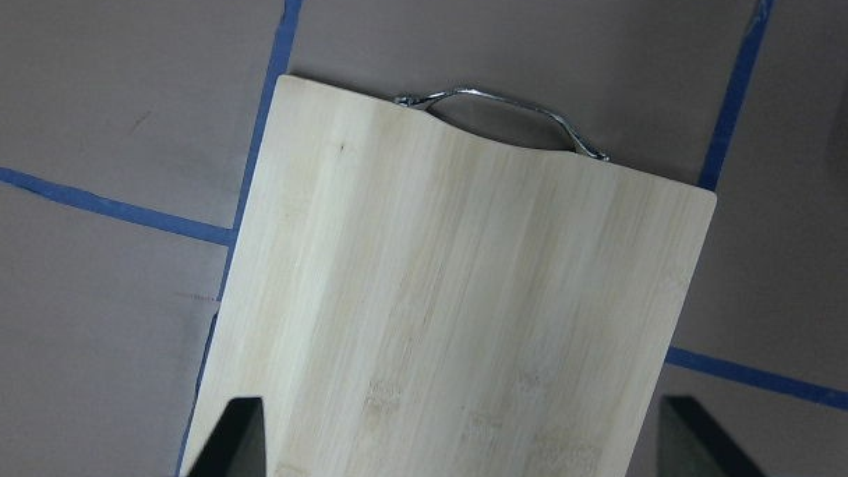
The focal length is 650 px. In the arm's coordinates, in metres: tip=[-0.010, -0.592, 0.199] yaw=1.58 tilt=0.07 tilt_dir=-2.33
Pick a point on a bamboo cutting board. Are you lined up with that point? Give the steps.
Bamboo cutting board: pixel (472, 306)
Where the gripper would land: (448, 265)
Gap right in the picture ≈ 0.012 m
Gap up in the picture ≈ -0.022 m
Picture right, in the arm's axes = (cos(yaw), sin(yaw)) = (cos(1.58), sin(1.58)) = (-0.009, 1.000)
Picture up, in the arm's axes = (-sin(yaw), cos(yaw)) = (-1.000, -0.009)
Move = gap right * picture right + gap up * picture up = 0.012 * (-0.009, 1.000) + (-0.022) * (-1.000, -0.009) = (0.022, 0.012) m
Goal = tip + move = (-0.010, -0.592) + (0.022, 0.012) = (0.012, -0.580) m
Distance to move = sqrt(0.022^2 + 0.012^2) = 0.025 m
Lined up (within 0.02 m)? 0.025 >= 0.02, so no
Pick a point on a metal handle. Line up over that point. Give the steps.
Metal handle: pixel (525, 105)
Where the gripper would land: (448, 265)
Gap right in the picture ≈ 0.042 m
Gap up in the picture ≈ 0.086 m
Picture right, in the arm's axes = (cos(yaw), sin(yaw)) = (cos(1.58), sin(1.58)) = (-0.009, 1.000)
Picture up, in the arm's axes = (-sin(yaw), cos(yaw)) = (-1.000, -0.009)
Move = gap right * picture right + gap up * picture up = 0.042 * (-0.009, 1.000) + 0.086 * (-1.000, -0.009) = (-0.086, 0.041) m
Goal = tip + move = (-0.010, -0.592) + (-0.086, 0.041) = (-0.096, -0.551) m
Distance to move = sqrt((-0.086)^2 + 0.041^2) = 0.095 m
Lined up before moving (within 0.02 m)? 0.095 >= 0.02, so no
